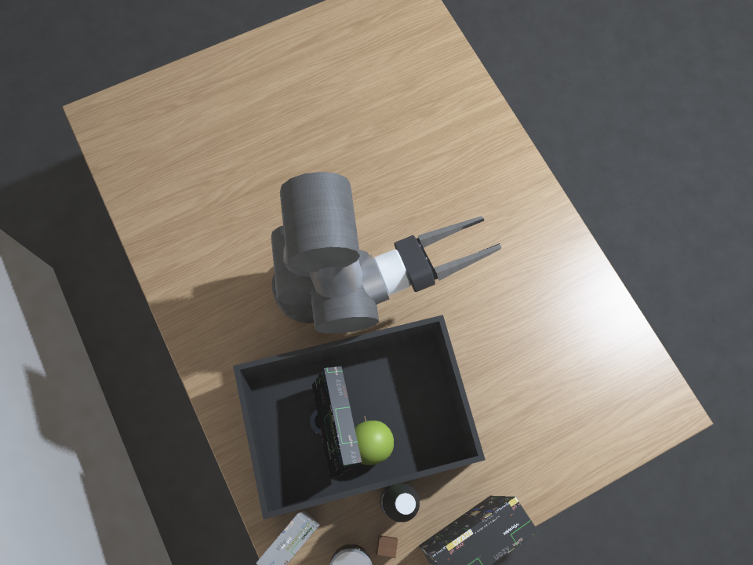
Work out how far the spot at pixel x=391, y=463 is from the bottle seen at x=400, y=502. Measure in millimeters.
Just about 237 mm.

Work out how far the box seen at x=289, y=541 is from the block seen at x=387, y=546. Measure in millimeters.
Just about 211 mm.

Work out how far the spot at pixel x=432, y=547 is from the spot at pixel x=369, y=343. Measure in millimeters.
Just about 363 mm.

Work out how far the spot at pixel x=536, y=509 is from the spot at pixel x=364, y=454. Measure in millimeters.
Just about 339 mm.

